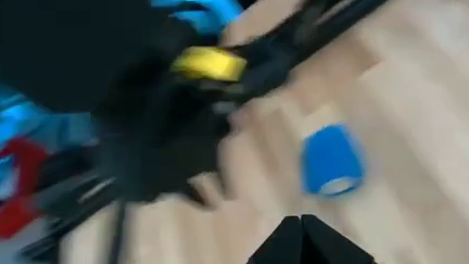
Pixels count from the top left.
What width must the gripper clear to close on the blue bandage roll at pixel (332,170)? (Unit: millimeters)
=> 63mm
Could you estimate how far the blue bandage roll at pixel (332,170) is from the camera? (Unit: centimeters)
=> 34.8cm
